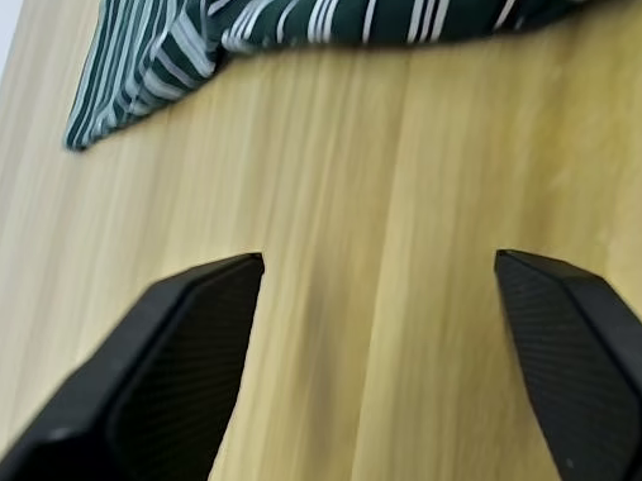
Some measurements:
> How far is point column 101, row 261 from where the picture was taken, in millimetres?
It's about 280mm away.
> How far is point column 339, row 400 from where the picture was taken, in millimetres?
It's about 130mm away.
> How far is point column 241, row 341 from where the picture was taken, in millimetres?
It's about 90mm away.
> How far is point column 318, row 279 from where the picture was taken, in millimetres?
It's about 145mm away.
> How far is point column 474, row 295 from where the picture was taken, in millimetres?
It's about 107mm away.
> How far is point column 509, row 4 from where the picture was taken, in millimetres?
It's about 103mm away.
